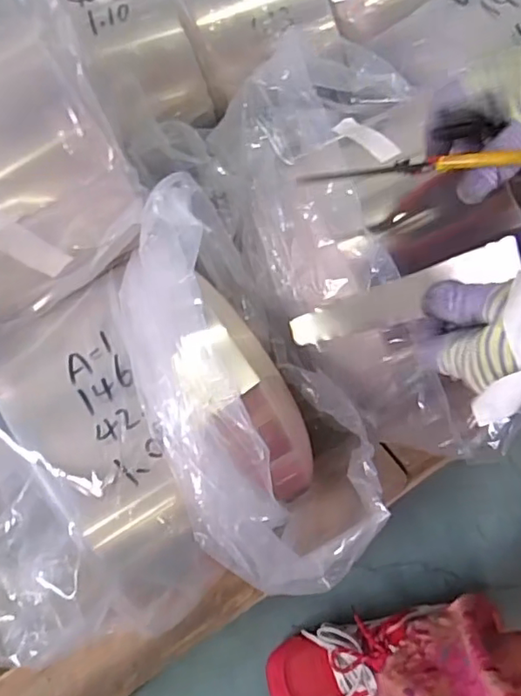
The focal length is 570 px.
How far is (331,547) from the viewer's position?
0.38m

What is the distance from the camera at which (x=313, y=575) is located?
357 mm

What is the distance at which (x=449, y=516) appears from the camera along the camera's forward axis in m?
0.69

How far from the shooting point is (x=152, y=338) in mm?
350

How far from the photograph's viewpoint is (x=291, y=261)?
1.432 ft

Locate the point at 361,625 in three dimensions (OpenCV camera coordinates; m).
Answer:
(0.108, 0.282, 0.557)

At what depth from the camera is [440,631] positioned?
49.9cm

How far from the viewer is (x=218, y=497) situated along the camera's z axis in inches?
12.69

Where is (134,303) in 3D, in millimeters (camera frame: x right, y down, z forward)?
(-75, -27, 372)

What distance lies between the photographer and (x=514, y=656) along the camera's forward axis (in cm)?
36.2

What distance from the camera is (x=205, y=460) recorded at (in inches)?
12.87

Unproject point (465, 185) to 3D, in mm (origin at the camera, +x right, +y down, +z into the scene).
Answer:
(137, -104, 362)
